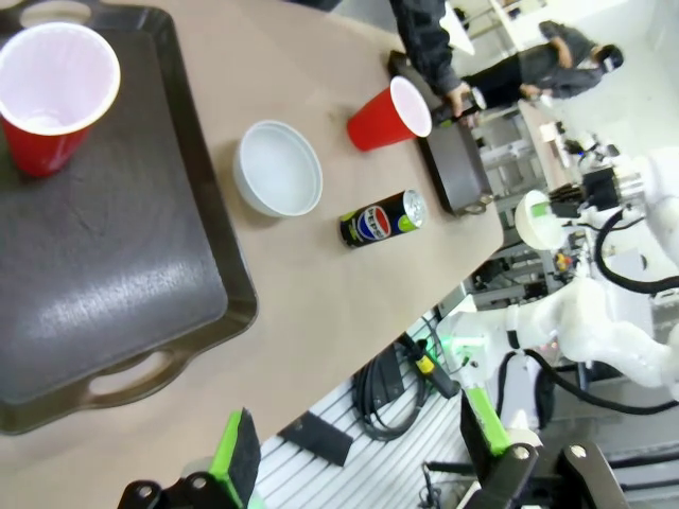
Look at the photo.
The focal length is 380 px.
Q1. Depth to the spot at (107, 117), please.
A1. ~31.4 cm

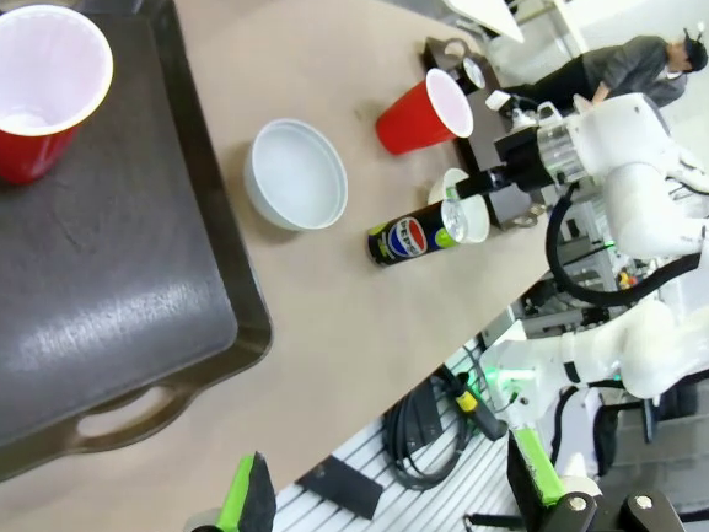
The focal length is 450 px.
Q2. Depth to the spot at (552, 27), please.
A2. ~342.5 cm

